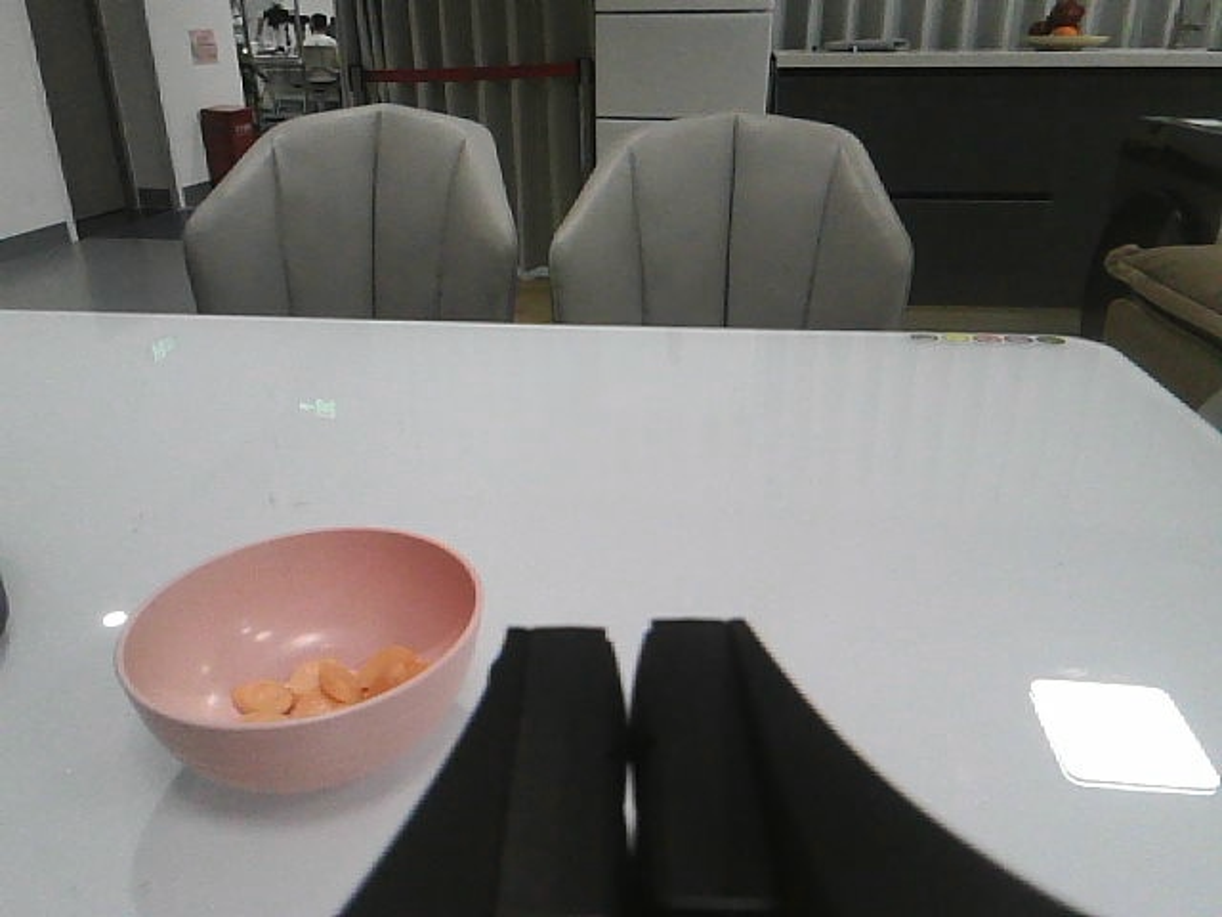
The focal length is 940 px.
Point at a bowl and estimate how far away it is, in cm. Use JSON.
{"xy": [281, 602], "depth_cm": 41.0}
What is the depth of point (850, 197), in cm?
123.6
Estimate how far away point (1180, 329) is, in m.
1.40
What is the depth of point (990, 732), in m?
0.39
